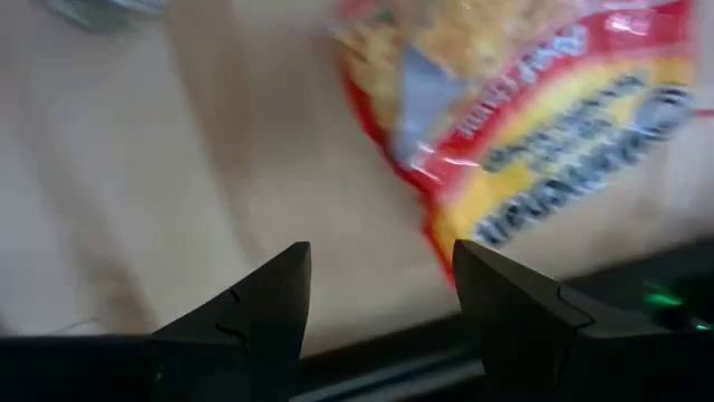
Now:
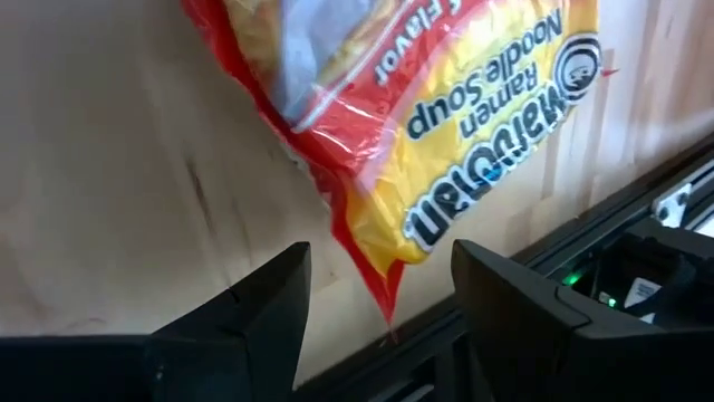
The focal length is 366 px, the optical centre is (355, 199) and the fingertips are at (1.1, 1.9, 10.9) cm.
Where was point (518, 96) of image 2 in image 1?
[591, 141]
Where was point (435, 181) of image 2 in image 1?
[503, 203]
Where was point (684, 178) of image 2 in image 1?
out of view
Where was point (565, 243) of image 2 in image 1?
[651, 262]
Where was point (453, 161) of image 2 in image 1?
[521, 189]
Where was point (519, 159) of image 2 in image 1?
[587, 189]
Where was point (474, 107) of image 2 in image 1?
[546, 151]
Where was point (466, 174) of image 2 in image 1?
[532, 199]
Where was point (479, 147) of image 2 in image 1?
[546, 179]
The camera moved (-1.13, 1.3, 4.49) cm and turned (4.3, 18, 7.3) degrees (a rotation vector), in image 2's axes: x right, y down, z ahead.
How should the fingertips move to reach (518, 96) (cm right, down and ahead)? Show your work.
Match in image 1: (591, 141)
Lens distortion: small
Corrected for the turn = (591, 141) rotated by (-4.3, -18, -7.3) degrees = (445, 156)
Disparity in x = 445 - 518 = -73 px
Pixels from centre = 445 - 355 = 90 px
Depth = (focal length * move right - pixels from centre * move ahead) / disparity = (366 * (-1.13) - 90 * 4.49) / (-73) = (-413.58 - 404.1) / (-73) = -817.68 / (-73) = 11.2 cm
Right of the camera = (x - centre x) * depth / focal length = (518 - 355) * 11.2 / 366 = 5.0 cm
Down from the camera = (y - centre y) * depth / focal length = (96 - 199) * 11.2 / 366 = -3.2 cm
From the fingertips = (right, down, depth) - fingertips = (5.0, -3.2, 11.2) - (1.1, 1.9, 10.9) = (3.9, -5.1, 0.3) cm
Between the fingers? no
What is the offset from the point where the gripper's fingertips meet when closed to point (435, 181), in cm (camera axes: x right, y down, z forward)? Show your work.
Match in image 1: (503, 203)
Lens distortion: small
Corrected for the turn = (503, 203) rotated by (-4.3, -18, -7.3) degrees = (382, 219)
Disparity in x = 382 - 435 = -53 px
Pixels from centre = 382 - 355 = 27 px
Depth = (focal length * move right - pixels from centre * move ahead) / disparity = (366 * (-1.13) - 27 * 4.49) / (-53) = (-413.58 - 121.23) / (-53) = -534.81 / (-53) = 10.1 cm
Right of the camera = (x - centre x) * depth / focal length = (435 - 355) * 10.1 / 366 = 2.2 cm
Down from the camera = (y - centre y) * depth / focal length = (181 - 199) * 10.1 / 366 = -0.5 cm
From the fingertips = (right, down, depth) - fingertips = (2.2, -0.5, 10.1) - (1.1, 1.9, 10.9) = (1.1, -2.4, -0.8) cm
Between the fingers? no
